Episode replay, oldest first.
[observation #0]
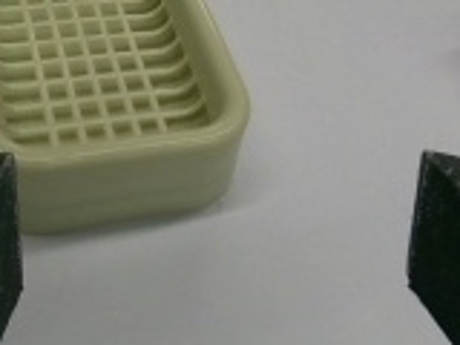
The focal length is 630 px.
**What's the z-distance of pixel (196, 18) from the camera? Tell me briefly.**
Close to 0.213 m.

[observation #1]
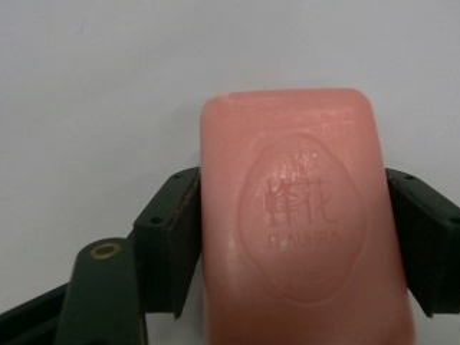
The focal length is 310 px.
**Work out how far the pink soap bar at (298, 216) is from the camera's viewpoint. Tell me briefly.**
0.076 m from the camera.

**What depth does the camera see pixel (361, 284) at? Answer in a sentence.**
The depth is 0.072 m.

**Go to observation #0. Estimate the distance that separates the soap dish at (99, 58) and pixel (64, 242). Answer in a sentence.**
I get 0.067 m.

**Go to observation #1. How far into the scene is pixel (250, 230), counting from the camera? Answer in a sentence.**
It's about 0.076 m away.

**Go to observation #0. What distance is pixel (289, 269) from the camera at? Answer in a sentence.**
It's 0.199 m away.

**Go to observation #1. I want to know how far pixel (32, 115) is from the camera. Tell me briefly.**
Approximately 0.124 m.

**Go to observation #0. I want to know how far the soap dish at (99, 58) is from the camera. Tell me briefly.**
0.213 m, roughly.

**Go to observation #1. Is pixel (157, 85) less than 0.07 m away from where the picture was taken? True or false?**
false

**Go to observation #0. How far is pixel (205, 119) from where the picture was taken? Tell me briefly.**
Close to 0.205 m.

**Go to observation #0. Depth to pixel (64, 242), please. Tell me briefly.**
Maybe 0.186 m.

